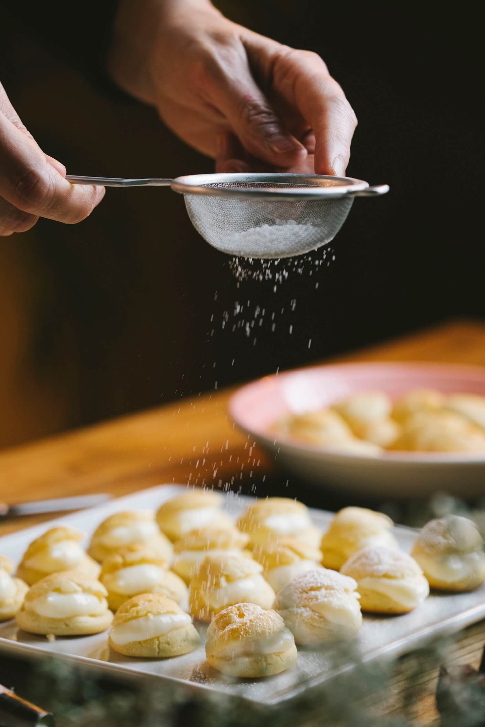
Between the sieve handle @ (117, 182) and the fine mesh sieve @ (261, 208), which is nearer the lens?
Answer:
The sieve handle
